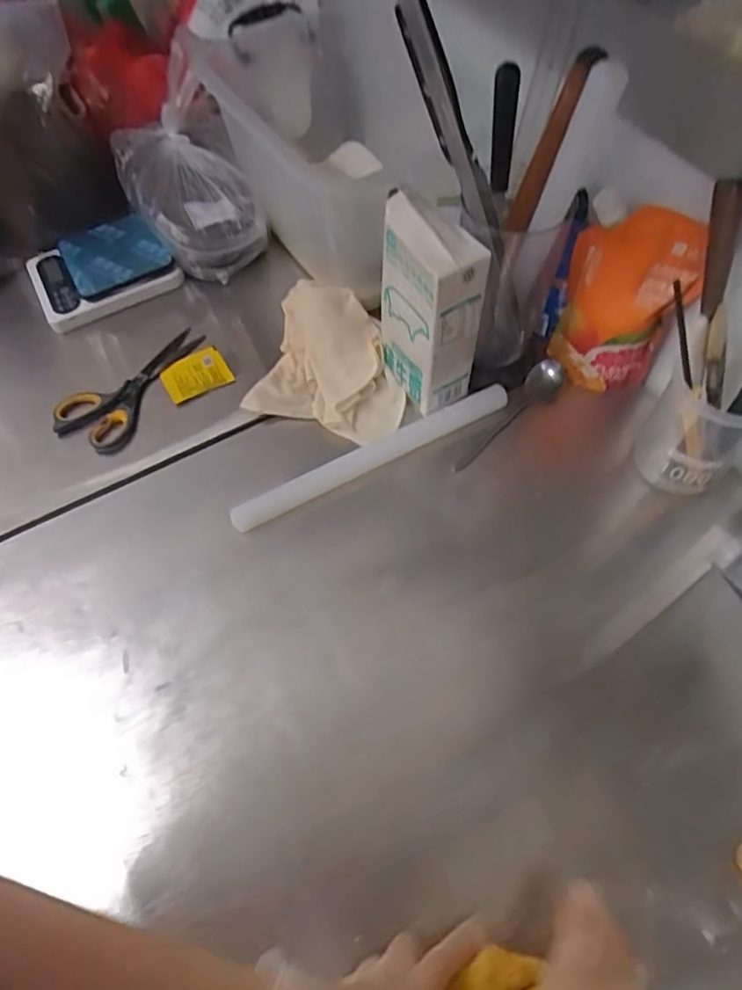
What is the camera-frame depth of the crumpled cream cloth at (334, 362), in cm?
71.0
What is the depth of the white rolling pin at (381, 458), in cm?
66.5
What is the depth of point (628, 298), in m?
0.62
